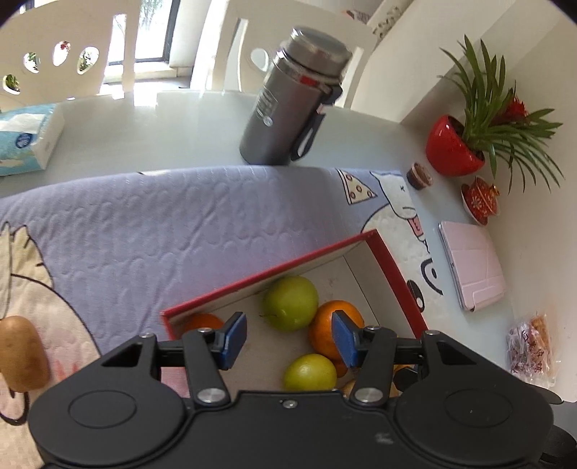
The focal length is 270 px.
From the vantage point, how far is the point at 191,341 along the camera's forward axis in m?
0.090

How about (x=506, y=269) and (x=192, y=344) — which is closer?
(x=192, y=344)

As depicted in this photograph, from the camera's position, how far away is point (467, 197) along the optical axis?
0.528 m

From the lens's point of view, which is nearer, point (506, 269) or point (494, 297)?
point (494, 297)

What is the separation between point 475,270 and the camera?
1.481ft

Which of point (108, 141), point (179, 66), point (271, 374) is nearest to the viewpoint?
point (271, 374)

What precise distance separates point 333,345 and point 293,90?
0.814 feet

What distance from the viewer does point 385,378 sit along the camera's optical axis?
0.066 m

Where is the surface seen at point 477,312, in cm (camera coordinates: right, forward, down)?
(37.2, 42.8, 11.8)

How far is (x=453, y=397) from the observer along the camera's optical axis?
52mm

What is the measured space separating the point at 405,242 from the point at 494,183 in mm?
417

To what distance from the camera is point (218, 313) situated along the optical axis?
0.235m

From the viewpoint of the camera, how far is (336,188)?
339 millimetres

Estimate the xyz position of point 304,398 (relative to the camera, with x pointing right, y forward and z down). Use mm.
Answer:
(4, 60, 36)

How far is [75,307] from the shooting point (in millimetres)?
183

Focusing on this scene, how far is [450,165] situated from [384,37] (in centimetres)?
40.9

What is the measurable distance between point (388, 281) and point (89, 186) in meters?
0.332
